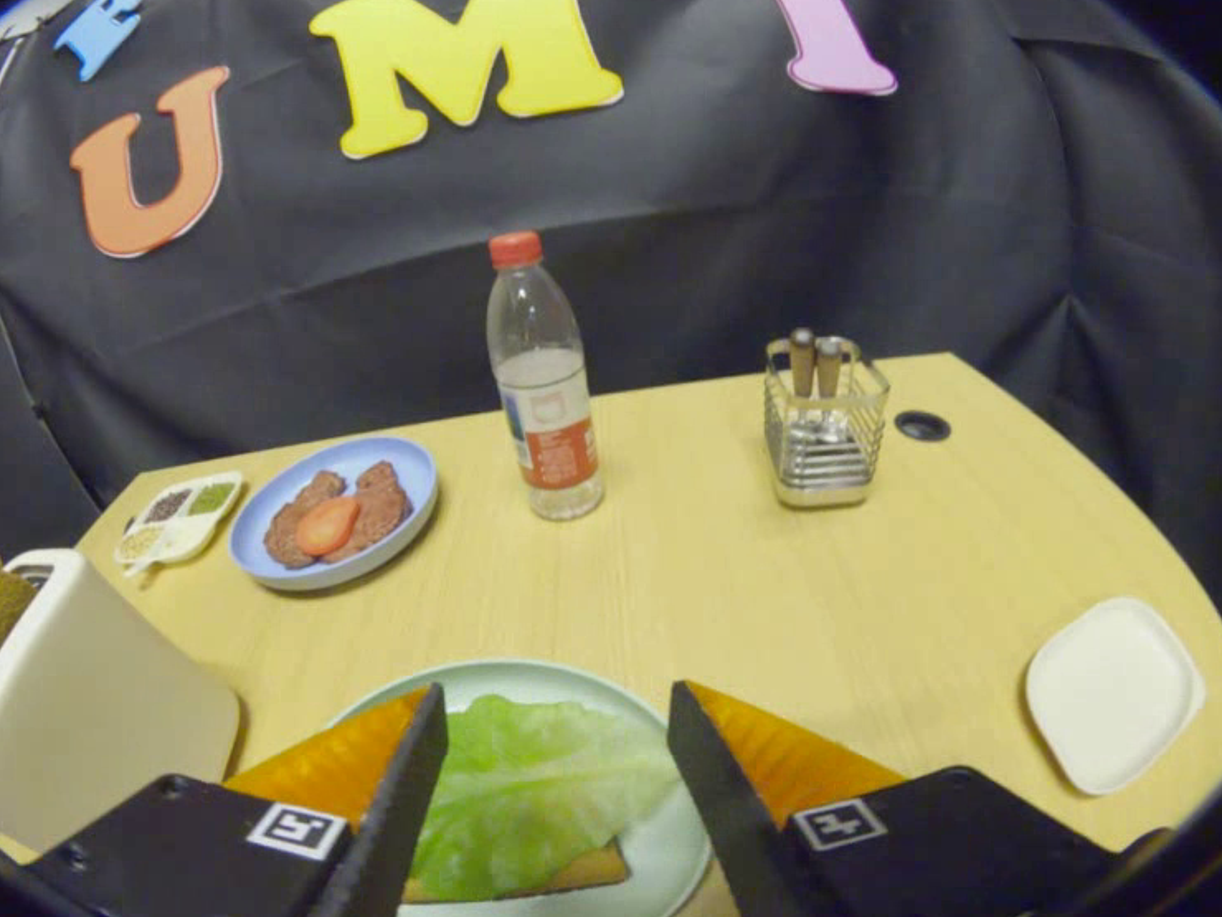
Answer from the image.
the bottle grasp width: 61 millimeters.
